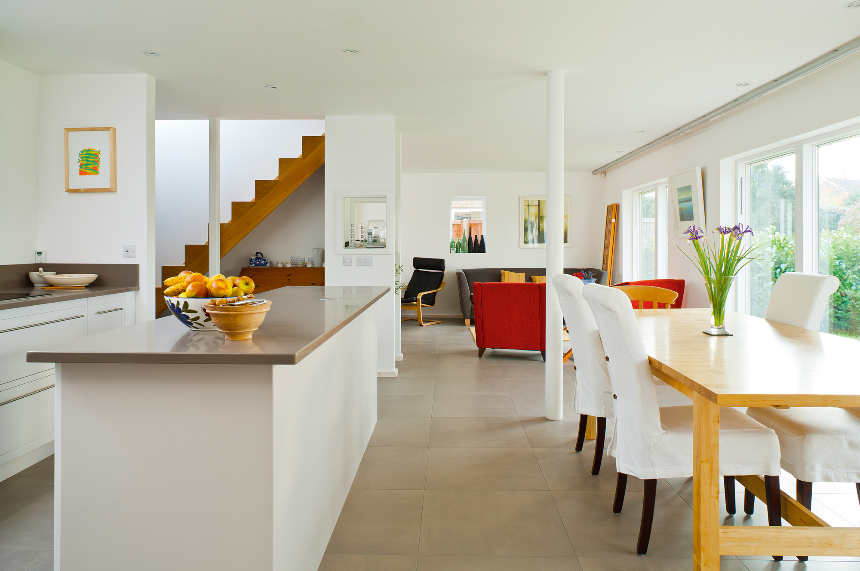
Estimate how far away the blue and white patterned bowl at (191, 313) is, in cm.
158.7
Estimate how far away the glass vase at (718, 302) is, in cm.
243.8
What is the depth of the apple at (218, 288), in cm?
156.9
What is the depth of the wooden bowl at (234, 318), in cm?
145.8
